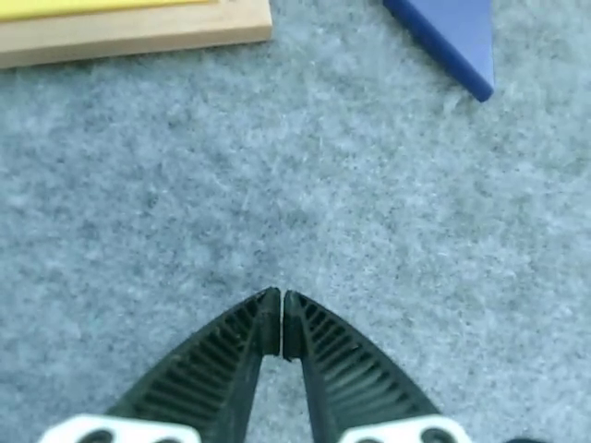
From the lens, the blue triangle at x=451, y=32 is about 6in away.
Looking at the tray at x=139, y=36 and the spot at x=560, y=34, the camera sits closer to the tray at x=139, y=36.
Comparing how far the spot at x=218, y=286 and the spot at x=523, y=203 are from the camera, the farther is the spot at x=523, y=203.
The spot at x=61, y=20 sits 5in from the camera.
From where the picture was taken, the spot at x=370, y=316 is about 5in away.
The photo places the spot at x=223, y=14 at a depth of 5in.
